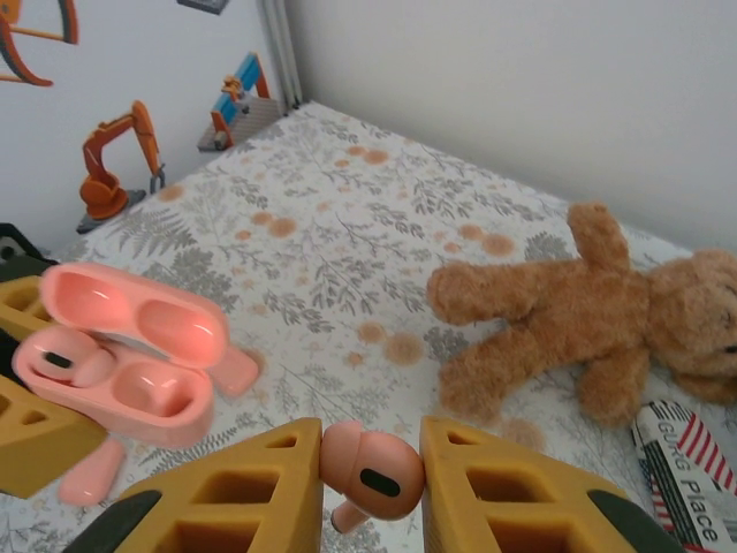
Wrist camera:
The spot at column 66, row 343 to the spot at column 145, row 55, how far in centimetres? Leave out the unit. 71.1
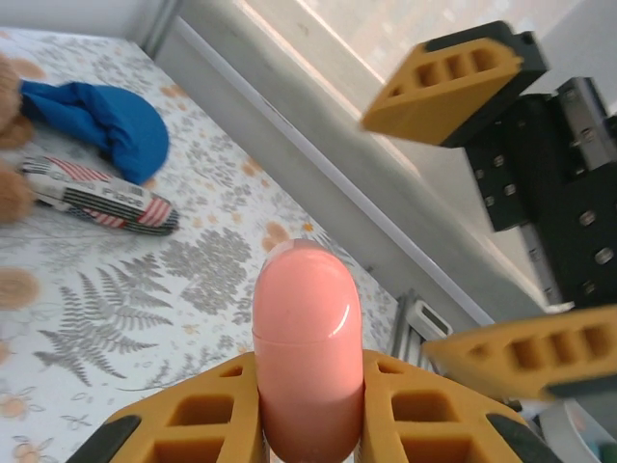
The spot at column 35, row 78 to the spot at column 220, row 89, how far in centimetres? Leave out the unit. 37.7
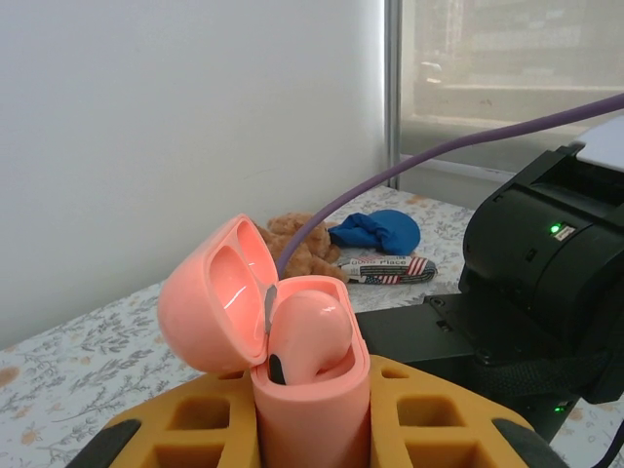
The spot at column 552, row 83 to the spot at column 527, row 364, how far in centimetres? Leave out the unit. 80.8
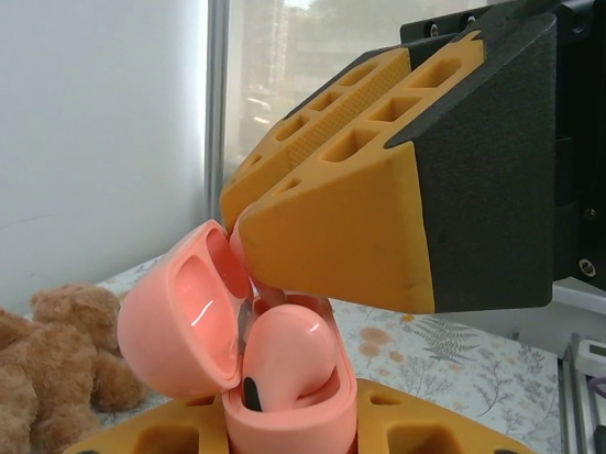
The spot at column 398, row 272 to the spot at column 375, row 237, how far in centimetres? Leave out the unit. 0.8
